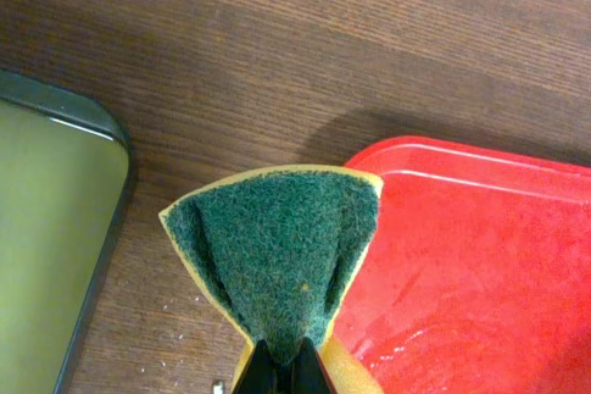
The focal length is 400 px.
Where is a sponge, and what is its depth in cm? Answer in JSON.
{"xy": [269, 231], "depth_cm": 9.3}
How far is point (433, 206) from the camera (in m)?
0.209
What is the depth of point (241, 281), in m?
0.093
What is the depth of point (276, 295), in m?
0.091
